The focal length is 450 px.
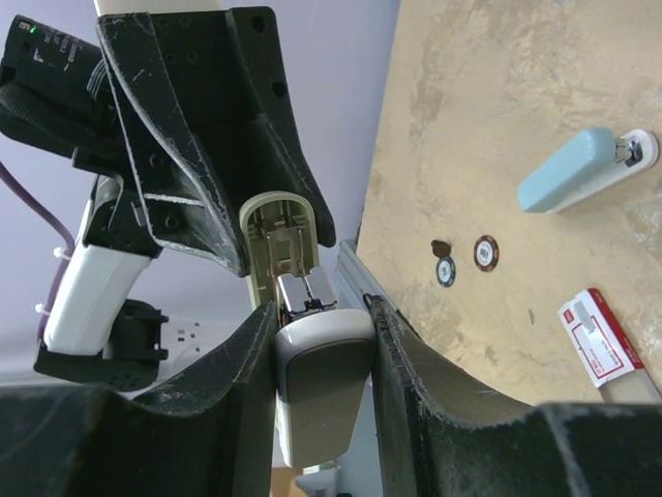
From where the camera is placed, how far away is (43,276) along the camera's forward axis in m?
0.765

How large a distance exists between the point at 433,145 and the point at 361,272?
0.298m

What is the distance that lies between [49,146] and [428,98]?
18.60 inches

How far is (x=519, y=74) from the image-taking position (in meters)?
0.447

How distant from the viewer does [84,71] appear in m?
0.258

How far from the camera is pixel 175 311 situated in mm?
875

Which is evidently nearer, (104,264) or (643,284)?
(643,284)

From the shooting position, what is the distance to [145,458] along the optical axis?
3.1 centimetres

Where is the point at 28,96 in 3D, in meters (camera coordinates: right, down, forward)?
(-0.170, -0.085, 0.250)

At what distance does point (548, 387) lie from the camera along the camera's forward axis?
408 millimetres

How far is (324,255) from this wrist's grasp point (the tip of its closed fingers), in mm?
772

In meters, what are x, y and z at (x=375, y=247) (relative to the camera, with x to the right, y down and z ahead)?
(0.077, -0.001, 0.773)

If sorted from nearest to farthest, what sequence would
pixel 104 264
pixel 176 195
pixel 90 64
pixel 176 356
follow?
pixel 176 195, pixel 90 64, pixel 104 264, pixel 176 356

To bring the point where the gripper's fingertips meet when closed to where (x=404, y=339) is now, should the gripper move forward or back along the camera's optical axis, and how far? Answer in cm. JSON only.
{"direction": "back", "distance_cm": 4.1}

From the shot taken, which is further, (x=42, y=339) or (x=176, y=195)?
(x=42, y=339)

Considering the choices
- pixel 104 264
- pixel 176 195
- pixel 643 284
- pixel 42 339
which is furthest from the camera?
pixel 42 339

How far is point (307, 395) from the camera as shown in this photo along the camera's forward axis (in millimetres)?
74

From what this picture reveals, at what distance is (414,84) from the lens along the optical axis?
2.130 ft

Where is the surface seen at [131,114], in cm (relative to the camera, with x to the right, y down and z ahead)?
(-8.8, -5.9, 19.9)

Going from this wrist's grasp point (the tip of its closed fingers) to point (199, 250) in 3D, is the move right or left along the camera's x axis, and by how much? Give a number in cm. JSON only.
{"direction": "left", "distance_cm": 5.6}

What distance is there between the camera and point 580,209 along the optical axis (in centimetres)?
37.8

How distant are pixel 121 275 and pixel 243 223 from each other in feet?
0.879

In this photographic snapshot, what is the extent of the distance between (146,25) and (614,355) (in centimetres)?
36.8

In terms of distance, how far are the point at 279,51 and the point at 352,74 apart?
0.606m

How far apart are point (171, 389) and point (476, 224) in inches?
19.01

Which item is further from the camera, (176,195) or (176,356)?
(176,356)

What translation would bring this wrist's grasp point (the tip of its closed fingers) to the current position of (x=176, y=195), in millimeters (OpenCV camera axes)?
(-68, -52, 56)
